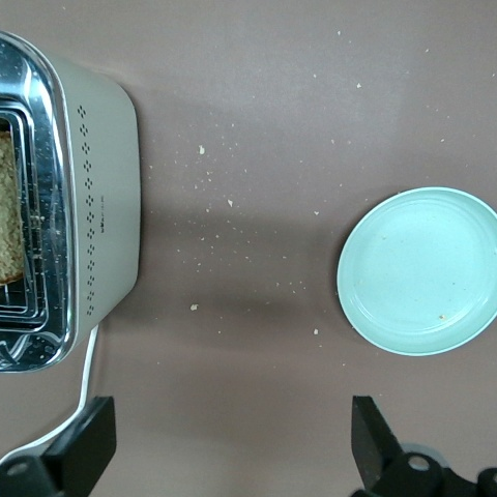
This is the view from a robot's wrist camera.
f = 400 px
Q1. Give the toaster's location relative to the fingertip point as (x, y, z) in cm; axes follow the camera with x right, y down, z forward.
A1. (-12.1, -15.4, 10.9)

